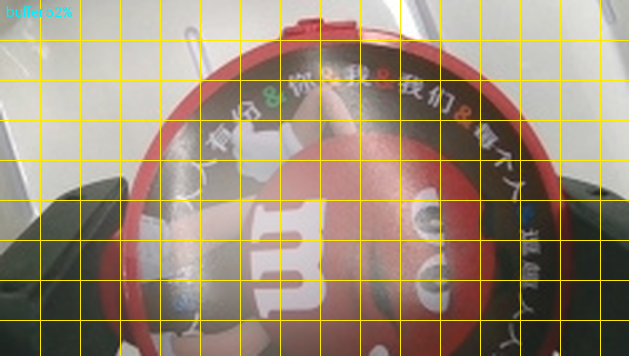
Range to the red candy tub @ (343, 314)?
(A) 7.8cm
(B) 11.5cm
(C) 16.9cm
A
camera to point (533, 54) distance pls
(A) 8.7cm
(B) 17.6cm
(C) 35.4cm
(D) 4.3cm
B
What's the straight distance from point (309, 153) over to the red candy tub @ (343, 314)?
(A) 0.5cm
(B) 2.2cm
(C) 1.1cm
B
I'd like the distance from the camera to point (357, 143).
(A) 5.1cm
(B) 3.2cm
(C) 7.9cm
C
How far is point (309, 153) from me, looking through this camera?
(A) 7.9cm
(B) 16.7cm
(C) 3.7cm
A
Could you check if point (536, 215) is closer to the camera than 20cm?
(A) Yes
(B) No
A
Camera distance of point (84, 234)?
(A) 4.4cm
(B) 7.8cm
B
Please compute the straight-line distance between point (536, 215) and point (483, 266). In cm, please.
1.1cm
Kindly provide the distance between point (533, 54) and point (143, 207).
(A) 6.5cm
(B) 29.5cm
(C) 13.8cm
C
